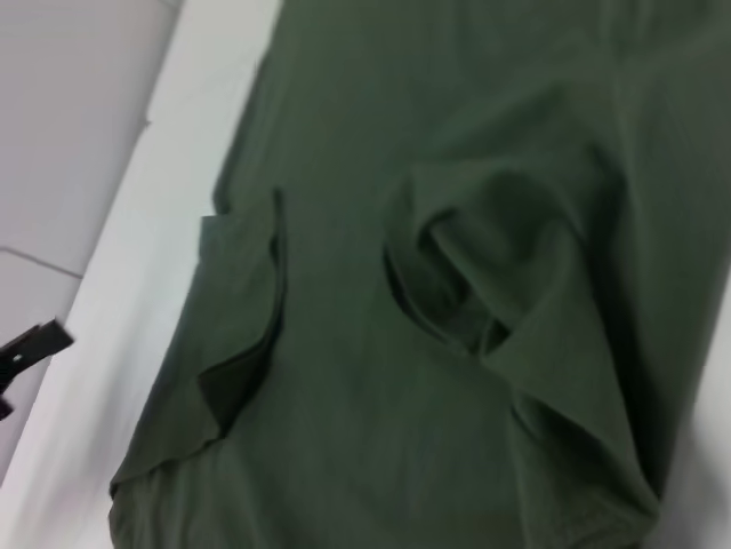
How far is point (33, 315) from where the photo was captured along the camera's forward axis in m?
0.821

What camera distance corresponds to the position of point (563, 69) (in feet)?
1.030

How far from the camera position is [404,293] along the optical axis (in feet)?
1.088

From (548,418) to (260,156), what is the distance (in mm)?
381

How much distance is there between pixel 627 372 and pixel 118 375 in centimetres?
51.5

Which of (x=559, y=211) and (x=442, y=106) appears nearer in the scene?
(x=559, y=211)

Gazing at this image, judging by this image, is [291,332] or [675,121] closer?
[675,121]

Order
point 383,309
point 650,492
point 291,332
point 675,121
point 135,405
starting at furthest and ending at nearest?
1. point 135,405
2. point 291,332
3. point 383,309
4. point 675,121
5. point 650,492

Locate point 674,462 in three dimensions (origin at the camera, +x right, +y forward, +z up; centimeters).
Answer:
(9.3, 21.6, -5.7)

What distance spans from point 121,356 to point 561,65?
492 mm

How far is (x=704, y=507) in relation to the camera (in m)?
0.205

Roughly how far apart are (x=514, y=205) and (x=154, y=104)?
2.388ft

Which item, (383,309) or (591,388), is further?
(383,309)

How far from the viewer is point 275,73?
60.6 centimetres

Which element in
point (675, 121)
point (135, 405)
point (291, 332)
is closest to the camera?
point (675, 121)

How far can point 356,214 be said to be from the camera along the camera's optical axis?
1.355 ft

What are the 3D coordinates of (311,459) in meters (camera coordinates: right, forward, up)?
(-0.031, 0.354, -0.093)

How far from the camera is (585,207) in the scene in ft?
0.893

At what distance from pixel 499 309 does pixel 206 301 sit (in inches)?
12.14

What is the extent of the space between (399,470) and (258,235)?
0.820 ft

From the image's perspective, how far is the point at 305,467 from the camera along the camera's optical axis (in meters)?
0.354

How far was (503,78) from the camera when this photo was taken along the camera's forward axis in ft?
1.141

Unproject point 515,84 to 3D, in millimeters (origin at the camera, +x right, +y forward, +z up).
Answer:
(69, 338, 93)
